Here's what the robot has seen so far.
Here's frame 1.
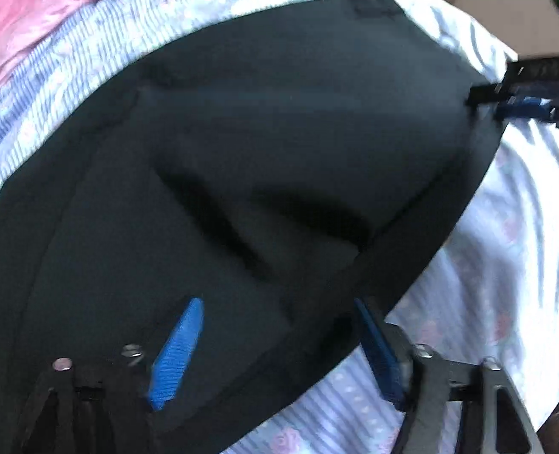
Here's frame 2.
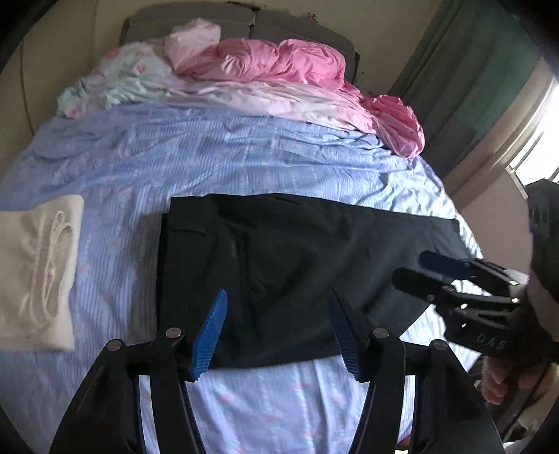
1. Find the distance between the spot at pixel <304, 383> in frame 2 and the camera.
244 mm
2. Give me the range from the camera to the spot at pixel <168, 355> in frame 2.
60 mm
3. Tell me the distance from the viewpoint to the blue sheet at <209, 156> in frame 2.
388 mm
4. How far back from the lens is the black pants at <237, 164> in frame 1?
145 mm
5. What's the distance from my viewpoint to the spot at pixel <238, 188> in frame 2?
367 mm
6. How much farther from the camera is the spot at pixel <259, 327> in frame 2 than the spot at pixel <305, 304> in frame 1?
122 mm
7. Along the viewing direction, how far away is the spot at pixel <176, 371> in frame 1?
81 mm
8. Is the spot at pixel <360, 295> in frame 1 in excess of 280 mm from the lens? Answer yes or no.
no
